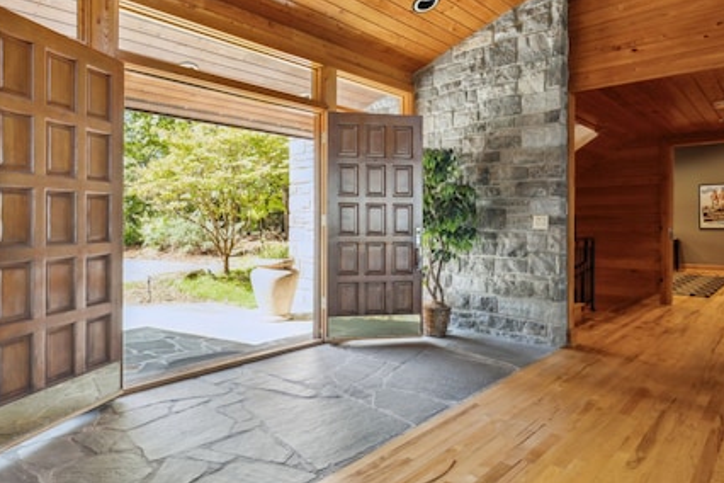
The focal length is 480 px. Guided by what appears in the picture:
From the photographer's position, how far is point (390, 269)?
4529 millimetres

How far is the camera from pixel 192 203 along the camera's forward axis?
305 inches

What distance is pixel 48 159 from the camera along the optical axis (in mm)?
2305

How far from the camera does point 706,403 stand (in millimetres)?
3201

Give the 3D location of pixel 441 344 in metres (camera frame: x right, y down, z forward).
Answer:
(0.67, 0.90, 4.42)

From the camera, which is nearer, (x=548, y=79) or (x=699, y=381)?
(x=699, y=381)

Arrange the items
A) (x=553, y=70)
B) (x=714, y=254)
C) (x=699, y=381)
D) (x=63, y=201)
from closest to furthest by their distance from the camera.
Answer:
(x=63, y=201)
(x=699, y=381)
(x=553, y=70)
(x=714, y=254)

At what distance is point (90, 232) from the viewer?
260cm

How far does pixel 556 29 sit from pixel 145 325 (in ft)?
15.8

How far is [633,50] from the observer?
4.19m

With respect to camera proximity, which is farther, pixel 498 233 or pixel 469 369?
pixel 498 233

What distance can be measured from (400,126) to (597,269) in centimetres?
480

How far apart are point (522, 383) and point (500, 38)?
3065 mm

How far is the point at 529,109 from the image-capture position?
14.7 feet

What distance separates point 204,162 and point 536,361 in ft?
18.7

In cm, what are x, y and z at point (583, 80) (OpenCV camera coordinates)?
(191, -141, 441)

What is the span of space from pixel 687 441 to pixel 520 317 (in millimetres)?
1960

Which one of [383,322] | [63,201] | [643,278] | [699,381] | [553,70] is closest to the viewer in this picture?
[63,201]

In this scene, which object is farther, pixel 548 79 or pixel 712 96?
pixel 712 96

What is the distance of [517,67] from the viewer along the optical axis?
451 centimetres

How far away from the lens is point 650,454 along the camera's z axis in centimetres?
247

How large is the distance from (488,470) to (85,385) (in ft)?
7.11

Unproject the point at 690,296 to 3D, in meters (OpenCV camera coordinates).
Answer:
(4.74, 0.78, 7.67)
